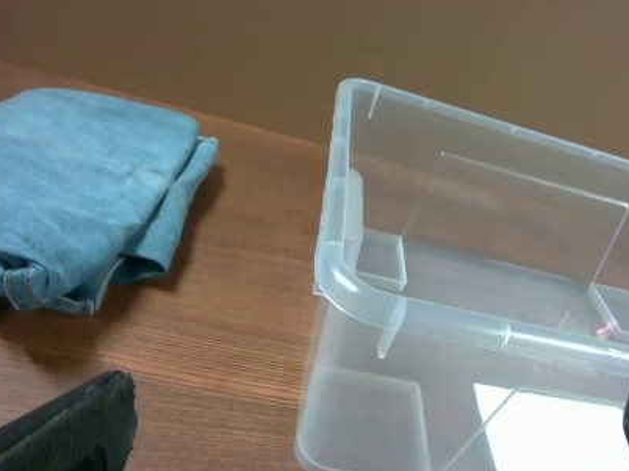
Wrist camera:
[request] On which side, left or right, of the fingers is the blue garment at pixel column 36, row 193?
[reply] left
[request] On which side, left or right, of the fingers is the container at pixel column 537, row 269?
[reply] right
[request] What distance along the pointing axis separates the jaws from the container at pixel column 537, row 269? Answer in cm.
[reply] approximately 35.6 cm
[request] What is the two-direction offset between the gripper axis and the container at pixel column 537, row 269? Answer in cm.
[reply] right by 14.9 cm; down by 19.4 cm
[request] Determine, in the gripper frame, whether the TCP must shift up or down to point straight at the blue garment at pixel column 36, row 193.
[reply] down
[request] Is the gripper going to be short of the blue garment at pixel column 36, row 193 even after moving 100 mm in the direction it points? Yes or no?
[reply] yes
